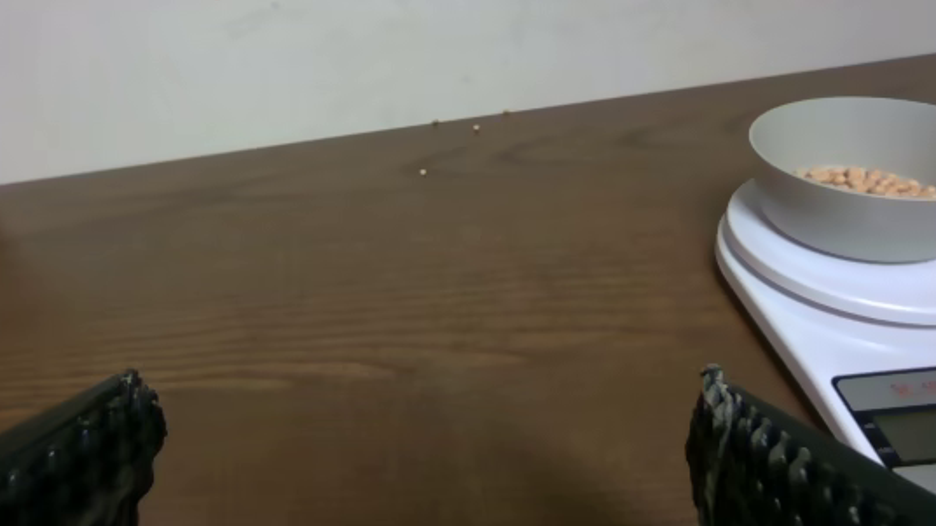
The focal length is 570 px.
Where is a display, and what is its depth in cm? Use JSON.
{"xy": [931, 434], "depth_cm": 22.6}
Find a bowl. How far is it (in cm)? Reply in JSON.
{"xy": [915, 140], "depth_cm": 32.2}
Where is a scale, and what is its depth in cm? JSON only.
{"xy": [872, 325], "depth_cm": 26.8}
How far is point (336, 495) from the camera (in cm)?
26.2
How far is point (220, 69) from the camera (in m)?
0.584
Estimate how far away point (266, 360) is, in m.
0.344
